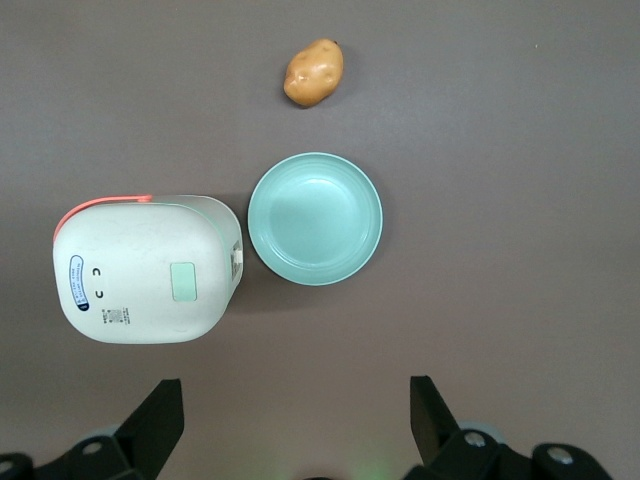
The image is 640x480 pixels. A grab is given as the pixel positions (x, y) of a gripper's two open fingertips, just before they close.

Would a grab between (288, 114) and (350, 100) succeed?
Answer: No

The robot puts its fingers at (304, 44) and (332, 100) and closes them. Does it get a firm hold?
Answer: Yes

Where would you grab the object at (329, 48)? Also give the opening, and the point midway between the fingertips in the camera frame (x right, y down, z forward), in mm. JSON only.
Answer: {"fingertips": [[296, 48], [333, 101]], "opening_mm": 86, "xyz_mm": [-13, -228, 528]}

